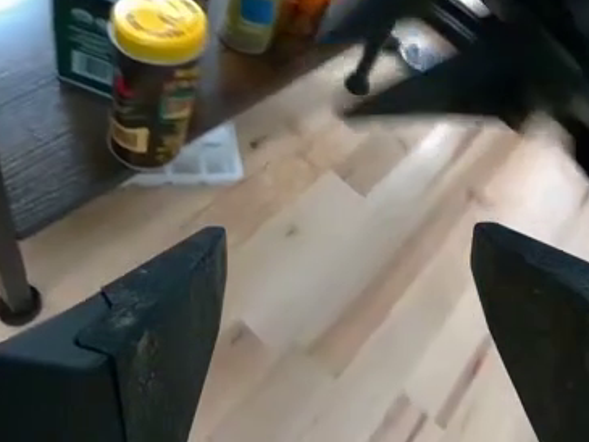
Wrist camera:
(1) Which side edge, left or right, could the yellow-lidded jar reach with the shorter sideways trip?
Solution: Left
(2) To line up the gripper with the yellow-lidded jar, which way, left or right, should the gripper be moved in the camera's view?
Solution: Left
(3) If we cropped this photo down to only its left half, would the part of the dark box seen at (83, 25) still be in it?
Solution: Yes
